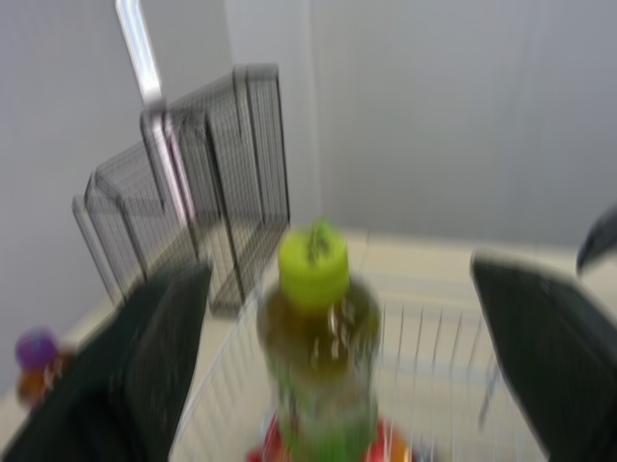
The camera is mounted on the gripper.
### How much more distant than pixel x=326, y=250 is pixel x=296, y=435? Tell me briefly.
Around 40 millimetres, I think.

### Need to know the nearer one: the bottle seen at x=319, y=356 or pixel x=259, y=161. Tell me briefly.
Closer: the bottle seen at x=319, y=356

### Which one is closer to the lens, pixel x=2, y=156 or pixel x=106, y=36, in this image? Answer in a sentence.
The nearer one is pixel x=2, y=156.

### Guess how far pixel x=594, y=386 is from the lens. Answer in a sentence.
Its depth is about 60 millimetres.

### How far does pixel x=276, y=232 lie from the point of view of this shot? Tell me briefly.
748 millimetres.

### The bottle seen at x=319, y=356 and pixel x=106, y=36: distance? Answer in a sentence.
I'd say 834 millimetres.

